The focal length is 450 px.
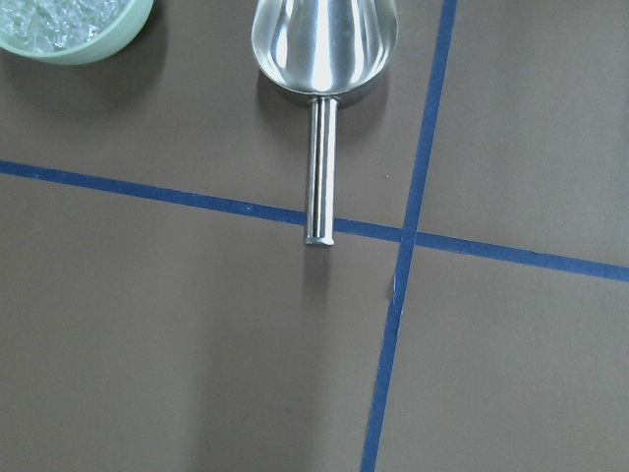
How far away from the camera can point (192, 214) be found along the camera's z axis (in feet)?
1.12

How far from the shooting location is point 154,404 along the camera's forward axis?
33.5 cm

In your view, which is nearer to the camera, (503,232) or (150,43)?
(503,232)

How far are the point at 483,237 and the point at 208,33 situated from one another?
25.4 centimetres

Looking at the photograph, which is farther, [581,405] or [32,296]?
[32,296]

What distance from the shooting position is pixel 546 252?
12.51 inches

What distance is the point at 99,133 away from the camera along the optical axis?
0.35 metres

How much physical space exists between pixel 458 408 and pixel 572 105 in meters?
0.23

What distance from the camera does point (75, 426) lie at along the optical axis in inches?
13.34

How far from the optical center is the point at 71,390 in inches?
13.40

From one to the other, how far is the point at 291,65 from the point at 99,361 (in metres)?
0.26

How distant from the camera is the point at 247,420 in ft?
1.08

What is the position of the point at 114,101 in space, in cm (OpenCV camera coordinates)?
(-15.5, -10.2, 35.0)

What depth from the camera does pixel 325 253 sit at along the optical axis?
33.0 centimetres

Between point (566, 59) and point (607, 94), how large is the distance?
38 millimetres

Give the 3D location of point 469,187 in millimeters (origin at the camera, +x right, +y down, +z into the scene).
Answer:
(110, -34, 325)

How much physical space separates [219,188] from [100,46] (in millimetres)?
121

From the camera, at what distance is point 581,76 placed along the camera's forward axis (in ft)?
1.06

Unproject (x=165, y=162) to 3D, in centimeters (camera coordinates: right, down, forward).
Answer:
(-11.4, -5.4, 34.4)

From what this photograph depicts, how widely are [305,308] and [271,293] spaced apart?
1.05 inches

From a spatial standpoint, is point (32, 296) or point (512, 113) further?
point (32, 296)
